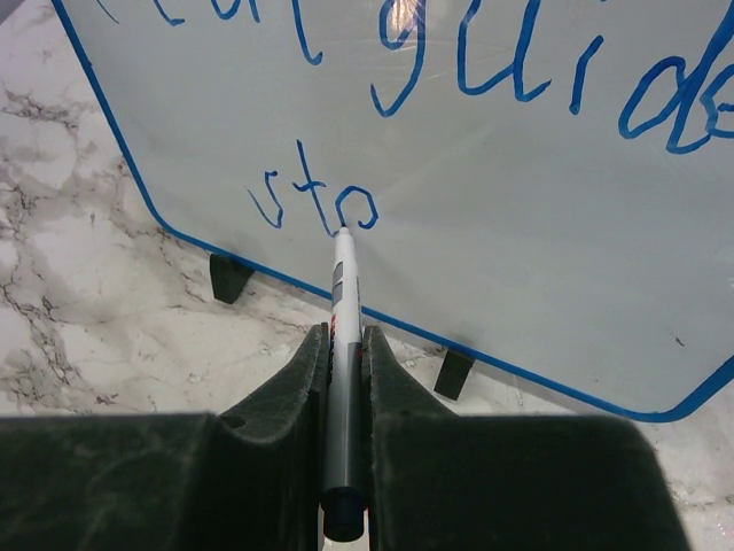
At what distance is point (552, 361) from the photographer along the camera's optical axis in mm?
199

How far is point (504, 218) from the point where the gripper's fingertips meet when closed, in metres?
0.07

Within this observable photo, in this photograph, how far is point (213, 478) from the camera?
4.4cm

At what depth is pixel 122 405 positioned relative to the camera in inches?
10.39

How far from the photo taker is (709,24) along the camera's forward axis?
99 millimetres

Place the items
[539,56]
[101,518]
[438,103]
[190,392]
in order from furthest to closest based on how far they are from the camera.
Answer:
[190,392]
[438,103]
[539,56]
[101,518]

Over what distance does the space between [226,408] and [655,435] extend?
8.69 inches

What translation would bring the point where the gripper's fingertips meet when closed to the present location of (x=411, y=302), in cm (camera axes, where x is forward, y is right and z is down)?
(6.7, 2.5, -0.8)

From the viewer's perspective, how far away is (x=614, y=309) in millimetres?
163

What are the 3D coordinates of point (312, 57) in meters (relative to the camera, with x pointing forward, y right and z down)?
(0.149, -0.019, -0.074)

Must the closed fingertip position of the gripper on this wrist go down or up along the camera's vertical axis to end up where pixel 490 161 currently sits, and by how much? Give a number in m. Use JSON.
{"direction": "up", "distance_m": 0.058}

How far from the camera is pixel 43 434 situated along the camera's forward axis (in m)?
0.04

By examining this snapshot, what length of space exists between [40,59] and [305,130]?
1.286 ft

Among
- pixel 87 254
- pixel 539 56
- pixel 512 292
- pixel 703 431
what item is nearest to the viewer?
pixel 539 56

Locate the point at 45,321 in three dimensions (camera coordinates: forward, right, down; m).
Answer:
(0.296, -0.217, 0.029)

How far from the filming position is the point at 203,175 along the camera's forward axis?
223mm

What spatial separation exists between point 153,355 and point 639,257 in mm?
260

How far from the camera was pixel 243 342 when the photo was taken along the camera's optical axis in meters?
0.27

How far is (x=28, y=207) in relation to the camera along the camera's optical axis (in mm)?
338

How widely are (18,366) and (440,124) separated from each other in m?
0.31

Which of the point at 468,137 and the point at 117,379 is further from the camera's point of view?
the point at 117,379

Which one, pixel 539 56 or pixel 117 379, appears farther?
pixel 117 379

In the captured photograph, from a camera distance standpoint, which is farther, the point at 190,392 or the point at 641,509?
the point at 190,392

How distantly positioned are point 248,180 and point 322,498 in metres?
0.16

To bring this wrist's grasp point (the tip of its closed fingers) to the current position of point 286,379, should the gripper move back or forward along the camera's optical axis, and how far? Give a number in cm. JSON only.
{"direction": "back", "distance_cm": 4.6}

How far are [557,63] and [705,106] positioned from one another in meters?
0.04

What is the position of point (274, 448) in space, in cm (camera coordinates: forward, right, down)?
(5.9, -1.3, 2.2)
